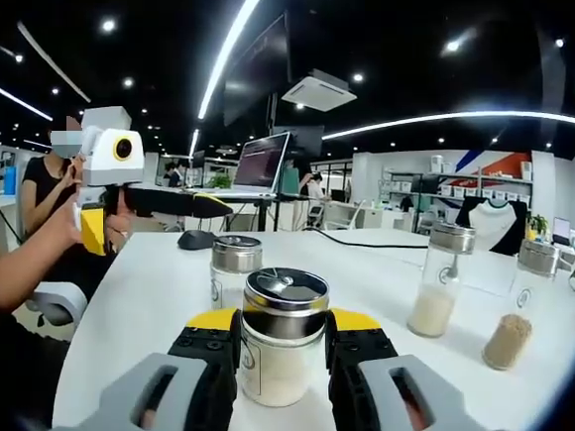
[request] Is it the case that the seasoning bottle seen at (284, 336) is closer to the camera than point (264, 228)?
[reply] yes
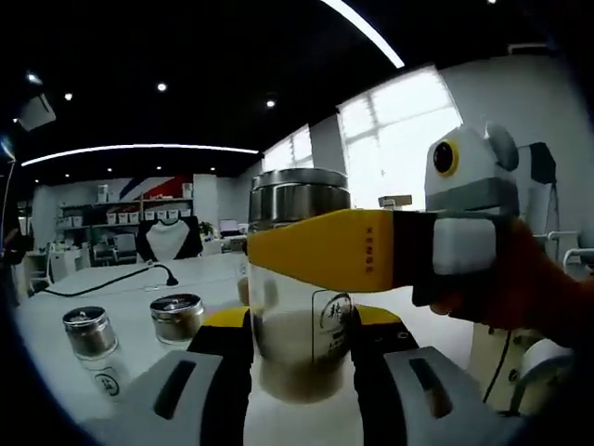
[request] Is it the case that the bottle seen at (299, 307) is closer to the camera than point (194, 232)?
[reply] yes
